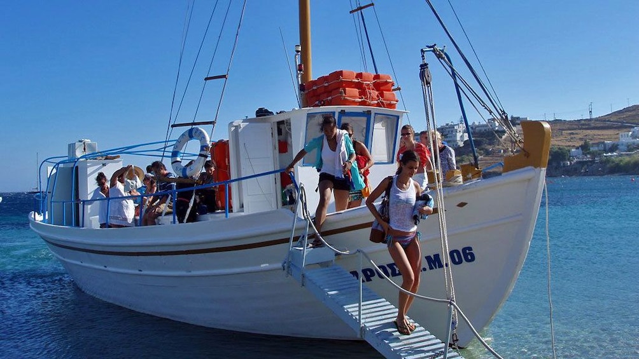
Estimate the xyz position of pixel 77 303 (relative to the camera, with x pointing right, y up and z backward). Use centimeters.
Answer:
(-533, -273, -1154)

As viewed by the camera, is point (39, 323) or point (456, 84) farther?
point (39, 323)

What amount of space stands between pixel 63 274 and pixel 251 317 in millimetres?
11243

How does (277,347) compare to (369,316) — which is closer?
(369,316)

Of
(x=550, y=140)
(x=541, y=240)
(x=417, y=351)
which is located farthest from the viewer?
(x=541, y=240)

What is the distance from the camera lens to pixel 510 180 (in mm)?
5676

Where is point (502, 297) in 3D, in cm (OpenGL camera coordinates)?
(216, -139, -620)

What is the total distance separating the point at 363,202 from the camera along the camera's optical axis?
24.1 feet

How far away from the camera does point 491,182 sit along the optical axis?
18.6ft

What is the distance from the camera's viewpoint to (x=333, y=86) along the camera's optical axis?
26.3 ft

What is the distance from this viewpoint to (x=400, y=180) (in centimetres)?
488

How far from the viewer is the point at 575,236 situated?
70.8 feet

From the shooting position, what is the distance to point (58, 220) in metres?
12.6

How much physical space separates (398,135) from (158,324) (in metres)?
5.23

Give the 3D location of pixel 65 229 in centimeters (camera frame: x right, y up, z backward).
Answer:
(-499, -99, -1029)

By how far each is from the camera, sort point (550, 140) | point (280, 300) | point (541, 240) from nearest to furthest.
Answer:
point (550, 140) < point (280, 300) < point (541, 240)

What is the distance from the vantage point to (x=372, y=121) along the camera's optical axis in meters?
8.21

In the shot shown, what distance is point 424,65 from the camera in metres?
5.29

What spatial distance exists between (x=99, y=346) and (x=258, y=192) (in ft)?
11.9

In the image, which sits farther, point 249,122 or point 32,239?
point 32,239

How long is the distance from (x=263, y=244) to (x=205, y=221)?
0.94 meters

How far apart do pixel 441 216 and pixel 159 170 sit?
551 centimetres

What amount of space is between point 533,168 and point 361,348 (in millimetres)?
3343
